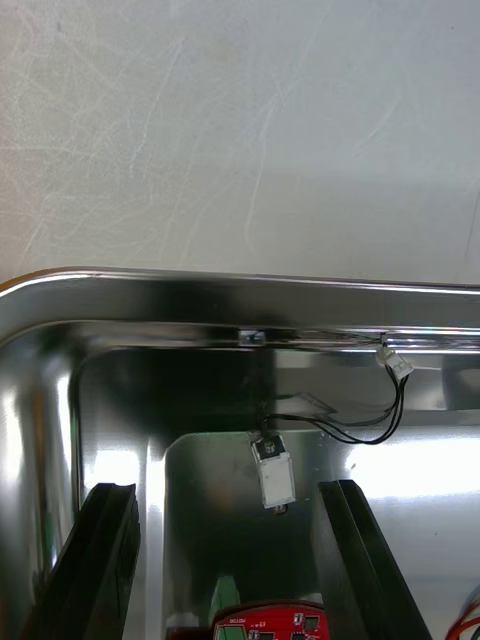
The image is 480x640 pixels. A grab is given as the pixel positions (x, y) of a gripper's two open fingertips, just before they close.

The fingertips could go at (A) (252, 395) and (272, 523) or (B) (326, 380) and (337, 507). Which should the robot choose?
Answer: A

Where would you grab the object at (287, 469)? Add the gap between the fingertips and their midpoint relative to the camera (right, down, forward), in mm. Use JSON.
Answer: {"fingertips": [[222, 469], [317, 452]], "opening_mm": 34, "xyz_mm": [14, 53, 137]}

